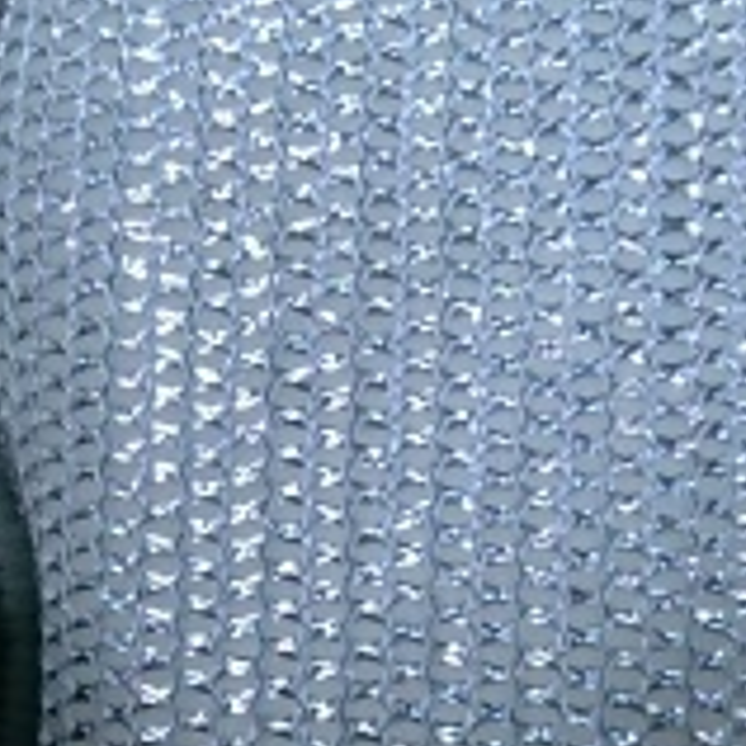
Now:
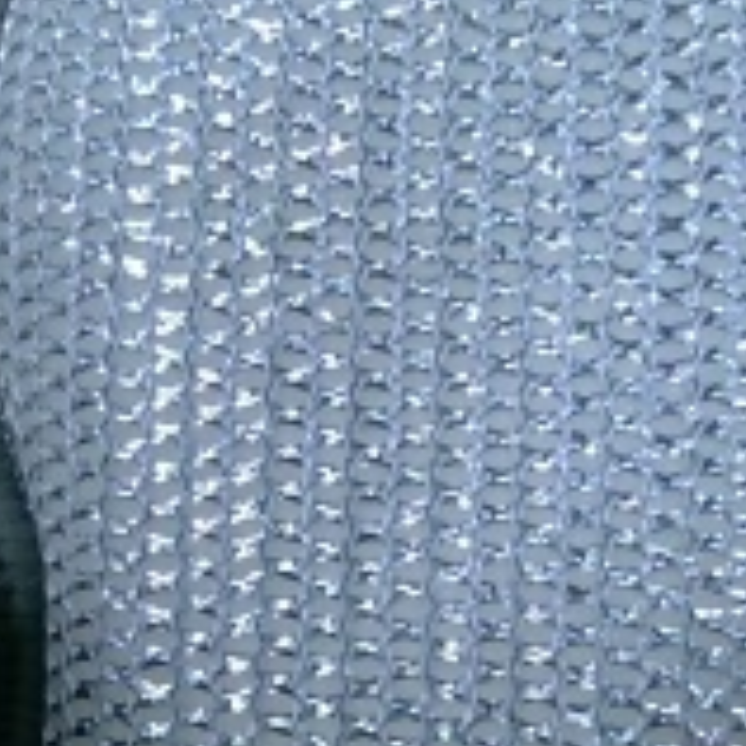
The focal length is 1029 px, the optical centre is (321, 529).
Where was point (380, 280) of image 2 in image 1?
moved
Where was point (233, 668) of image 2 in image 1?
moved
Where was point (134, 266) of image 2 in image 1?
moved
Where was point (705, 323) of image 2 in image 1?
moved
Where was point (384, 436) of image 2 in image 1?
moved
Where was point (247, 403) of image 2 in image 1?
moved
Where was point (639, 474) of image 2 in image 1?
moved
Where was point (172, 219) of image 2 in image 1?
moved
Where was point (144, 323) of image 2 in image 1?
moved
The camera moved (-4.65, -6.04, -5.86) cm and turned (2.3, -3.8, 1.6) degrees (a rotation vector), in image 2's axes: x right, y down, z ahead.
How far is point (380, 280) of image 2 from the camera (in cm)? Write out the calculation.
Match in image 1: it moved, so can't triangulate
Depth ~ 8.1 cm
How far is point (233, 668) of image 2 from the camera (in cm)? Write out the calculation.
Match in image 1: it moved, so can't triangulate
Depth ~ 8.0 cm
